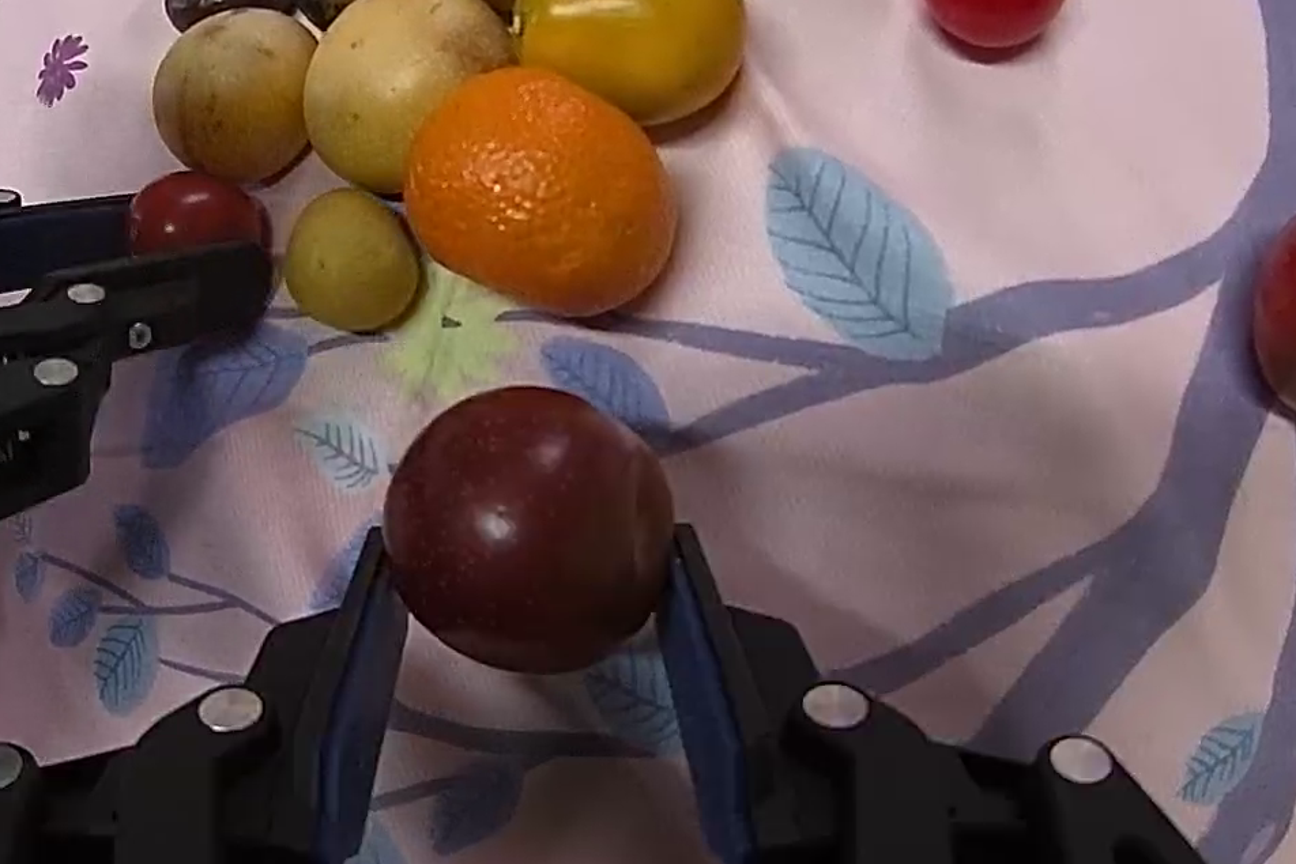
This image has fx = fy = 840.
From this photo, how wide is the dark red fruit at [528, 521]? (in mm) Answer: 36
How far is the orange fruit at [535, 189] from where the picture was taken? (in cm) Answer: 12.4
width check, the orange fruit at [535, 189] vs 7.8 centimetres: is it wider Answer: No.
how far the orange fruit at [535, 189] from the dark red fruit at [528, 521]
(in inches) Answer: 2.0
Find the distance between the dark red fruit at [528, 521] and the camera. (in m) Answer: 0.096
